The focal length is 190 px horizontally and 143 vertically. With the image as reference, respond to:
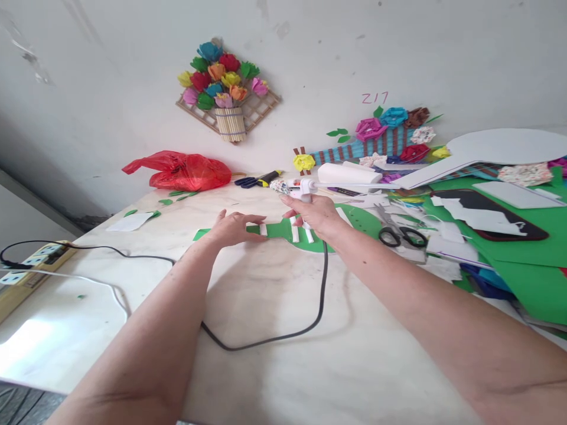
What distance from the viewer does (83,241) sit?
1.289 feet

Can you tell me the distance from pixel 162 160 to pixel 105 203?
2.037 ft

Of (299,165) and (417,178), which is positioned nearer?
(417,178)

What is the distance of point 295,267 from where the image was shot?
309 mm

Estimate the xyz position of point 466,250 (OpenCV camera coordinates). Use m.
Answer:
(0.272, 0.075, 0.302)

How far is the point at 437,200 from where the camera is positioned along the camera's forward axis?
38.6 centimetres

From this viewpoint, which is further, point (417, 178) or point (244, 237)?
point (417, 178)

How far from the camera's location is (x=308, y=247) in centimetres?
34.3

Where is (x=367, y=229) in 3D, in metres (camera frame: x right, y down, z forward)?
(0.159, 0.043, 0.374)

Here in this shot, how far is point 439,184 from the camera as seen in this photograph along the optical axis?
45.7 cm

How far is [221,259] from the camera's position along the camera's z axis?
332 millimetres

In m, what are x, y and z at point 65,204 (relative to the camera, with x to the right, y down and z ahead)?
(-1.263, -0.062, 0.963)

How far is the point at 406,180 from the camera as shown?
1.433 ft

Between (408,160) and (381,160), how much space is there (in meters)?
0.08

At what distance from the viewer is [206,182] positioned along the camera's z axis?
1.879 feet

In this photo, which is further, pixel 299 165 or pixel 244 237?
pixel 299 165

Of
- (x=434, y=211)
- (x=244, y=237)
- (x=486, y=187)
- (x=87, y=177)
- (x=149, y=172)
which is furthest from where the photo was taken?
(x=87, y=177)

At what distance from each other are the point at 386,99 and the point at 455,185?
0.34 m

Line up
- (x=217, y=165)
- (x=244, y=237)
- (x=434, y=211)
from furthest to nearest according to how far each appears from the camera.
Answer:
(x=217, y=165) → (x=434, y=211) → (x=244, y=237)

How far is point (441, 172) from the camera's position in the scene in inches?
17.05

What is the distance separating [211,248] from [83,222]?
1.47 meters

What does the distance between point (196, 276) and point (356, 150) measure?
0.61m

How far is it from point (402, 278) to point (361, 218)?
22.3 centimetres
